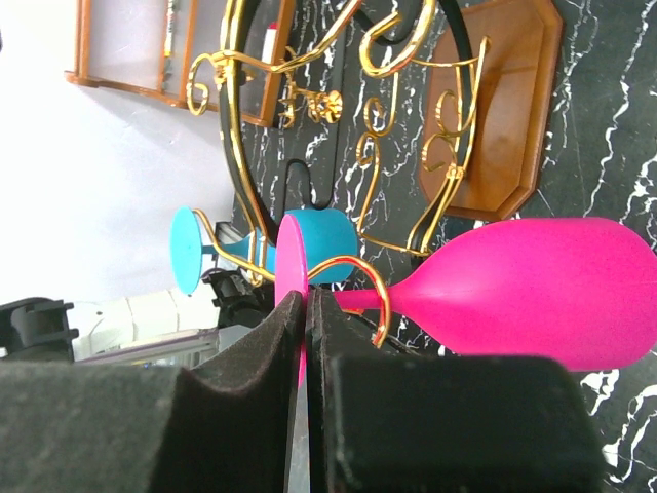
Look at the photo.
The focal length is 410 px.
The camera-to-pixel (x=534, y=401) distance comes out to 3.2 cm.
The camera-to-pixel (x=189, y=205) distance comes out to 87.6 cm.
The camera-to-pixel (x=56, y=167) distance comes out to 70.7 cm.
